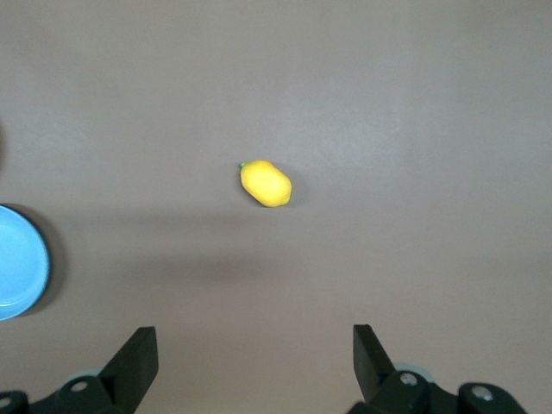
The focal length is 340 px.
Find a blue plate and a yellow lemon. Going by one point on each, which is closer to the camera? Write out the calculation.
Blue plate: pixel (17, 272), depth ~ 55.2 cm
Yellow lemon: pixel (266, 184), depth ~ 49.0 cm
Compare the depths: 49.0 < 55.2
Answer: yellow lemon
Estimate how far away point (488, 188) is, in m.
0.552
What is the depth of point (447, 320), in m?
0.575
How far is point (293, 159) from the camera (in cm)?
54.5
